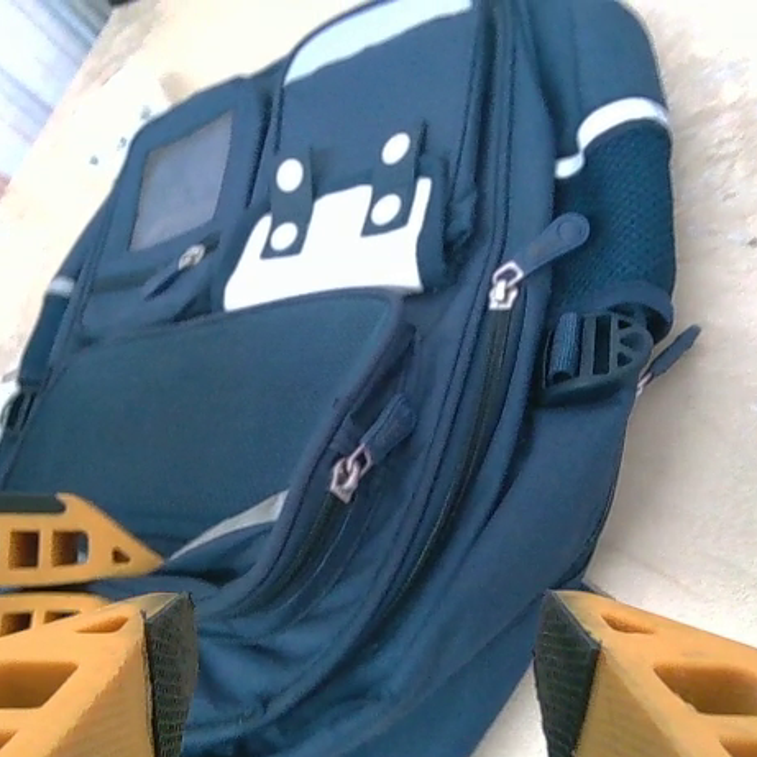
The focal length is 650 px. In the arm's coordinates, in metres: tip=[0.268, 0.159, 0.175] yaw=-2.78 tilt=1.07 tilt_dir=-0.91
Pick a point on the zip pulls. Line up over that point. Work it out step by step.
Zip pulls: at (348, 472)
Spot straight below the gripper: (600, 705)
Gap right in the picture: about -0.044 m
Gap up in the picture: about 0.058 m
Picture right, in the arm's axes = (cos(yaw), sin(yaw)) = (cos(-2.78), sin(-2.78)) = (-0.935, -0.354)
Picture up, in the arm's axes = (-sin(yaw), cos(yaw)) = (0.354, -0.935)
Move = gap right * picture right + gap up * picture up = -0.044 * (-0.935, -0.354) + 0.058 * (0.354, -0.935) = (0.062, -0.039) m
Target = tip + move = (0.268, 0.159) + (0.062, -0.039) = (0.330, 0.120) m
Distance to move = sqrt(0.062^2 + (-0.039)^2) = 0.073 m
Lined up before the move (within 0.02 m)? 0.073 >= 0.02, so no
